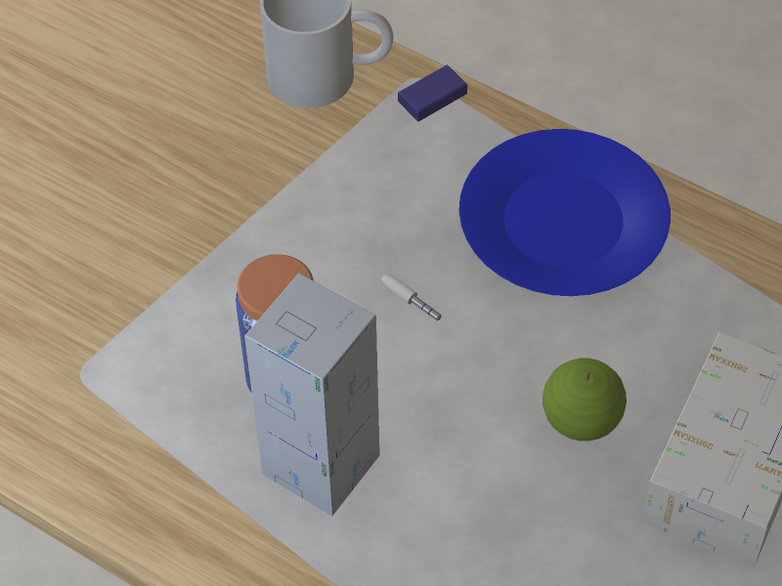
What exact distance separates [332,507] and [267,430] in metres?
0.087

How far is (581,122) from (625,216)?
1.046 m

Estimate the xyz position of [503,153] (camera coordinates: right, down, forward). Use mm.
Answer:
(99, -122, 1661)

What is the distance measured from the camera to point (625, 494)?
1482 mm

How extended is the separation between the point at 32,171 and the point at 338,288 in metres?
0.302

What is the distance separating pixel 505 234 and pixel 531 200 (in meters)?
0.044

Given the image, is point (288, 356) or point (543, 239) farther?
point (543, 239)

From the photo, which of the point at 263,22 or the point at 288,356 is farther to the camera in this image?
the point at 263,22

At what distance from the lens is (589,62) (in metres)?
2.728

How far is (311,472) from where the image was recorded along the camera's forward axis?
4.707 feet

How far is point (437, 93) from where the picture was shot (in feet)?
5.583

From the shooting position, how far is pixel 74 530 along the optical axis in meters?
1.468

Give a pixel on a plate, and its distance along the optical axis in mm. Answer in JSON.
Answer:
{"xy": [564, 212], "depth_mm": 1637}

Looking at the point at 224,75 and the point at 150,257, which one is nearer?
the point at 150,257

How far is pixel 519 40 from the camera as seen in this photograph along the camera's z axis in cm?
275.4

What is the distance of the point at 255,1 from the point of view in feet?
5.876

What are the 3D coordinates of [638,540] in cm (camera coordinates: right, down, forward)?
(19.1, 19.1, 145.9)

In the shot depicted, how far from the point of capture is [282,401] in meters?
1.375

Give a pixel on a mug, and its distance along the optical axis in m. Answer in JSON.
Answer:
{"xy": [317, 54], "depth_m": 1.657}
